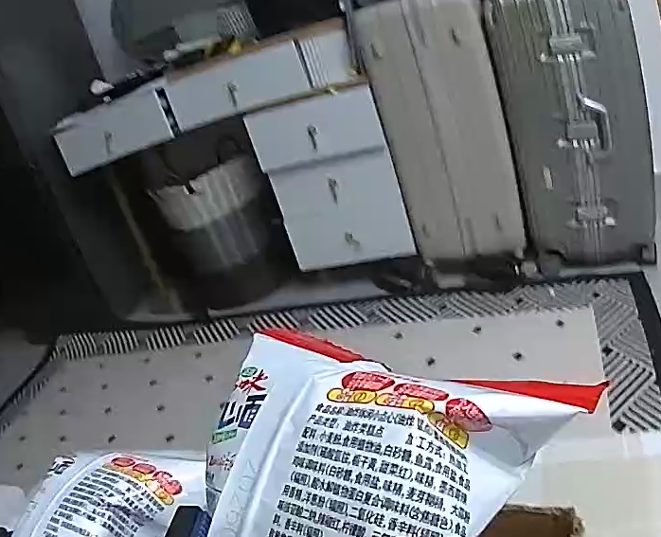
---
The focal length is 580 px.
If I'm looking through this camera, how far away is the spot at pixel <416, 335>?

Measured from the camera, the spot at pixel <416, 335> is 1.64 metres away.

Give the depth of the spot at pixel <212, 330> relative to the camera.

The estimated depth of the spot at pixel <212, 330> from the camera is 2.03 metres.

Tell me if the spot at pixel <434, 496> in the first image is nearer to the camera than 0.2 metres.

Yes.

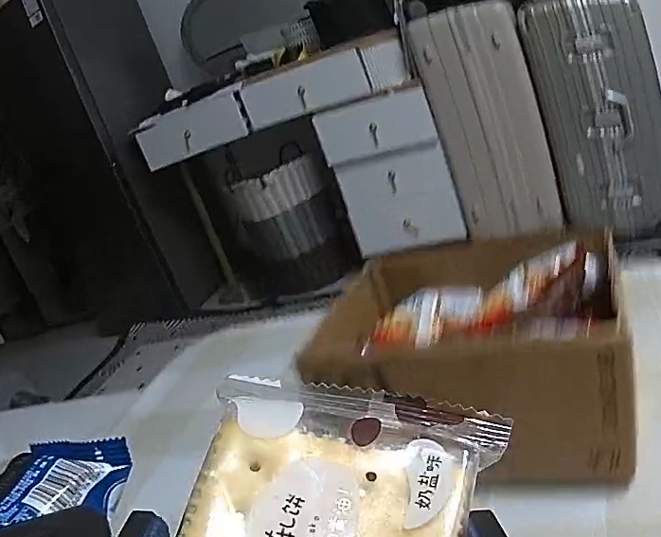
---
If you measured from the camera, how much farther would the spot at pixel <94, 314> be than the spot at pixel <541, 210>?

The extra depth of the spot at pixel <94, 314> over the spot at pixel <541, 210> is 0.95 metres.

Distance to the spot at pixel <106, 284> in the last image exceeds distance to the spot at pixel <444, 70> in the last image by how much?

The spot at pixel <106, 284> in the last image is farther from the camera than the spot at pixel <444, 70> in the last image by 0.87 metres.

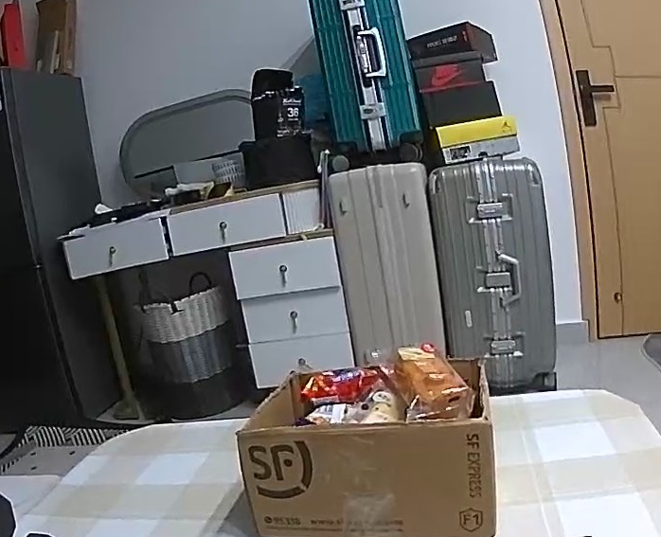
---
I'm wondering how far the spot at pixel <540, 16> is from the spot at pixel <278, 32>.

The spot at pixel <278, 32> and the spot at pixel <540, 16> are 1.19 metres apart.

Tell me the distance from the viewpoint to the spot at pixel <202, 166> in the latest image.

The scene depth at the spot at pixel <202, 166> in the latest image is 2.56 metres.

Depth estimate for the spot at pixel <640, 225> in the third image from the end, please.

The range from the camera to the spot at pixel <640, 225> in the third image from the end is 1.60 metres.

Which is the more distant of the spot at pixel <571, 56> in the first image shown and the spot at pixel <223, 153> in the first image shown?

Of the spot at pixel <571, 56> in the first image shown and the spot at pixel <223, 153> in the first image shown, the more remote from the camera is the spot at pixel <223, 153> in the first image shown.

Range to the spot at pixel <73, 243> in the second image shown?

The spot at pixel <73, 243> in the second image shown appears at a camera distance of 2.63 metres.

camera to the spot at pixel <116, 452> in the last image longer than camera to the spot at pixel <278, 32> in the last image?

No.

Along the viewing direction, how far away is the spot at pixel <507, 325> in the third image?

The camera sees the spot at pixel <507, 325> in the third image at a depth of 2.07 metres.

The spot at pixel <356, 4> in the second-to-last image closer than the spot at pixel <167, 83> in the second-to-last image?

Yes.

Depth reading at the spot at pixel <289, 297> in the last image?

The spot at pixel <289, 297> in the last image has a depth from the camera of 2.24 metres.

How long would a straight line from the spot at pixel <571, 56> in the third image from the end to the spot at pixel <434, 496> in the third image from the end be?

As the crow flies, the spot at pixel <571, 56> in the third image from the end to the spot at pixel <434, 496> in the third image from the end is 1.59 metres.

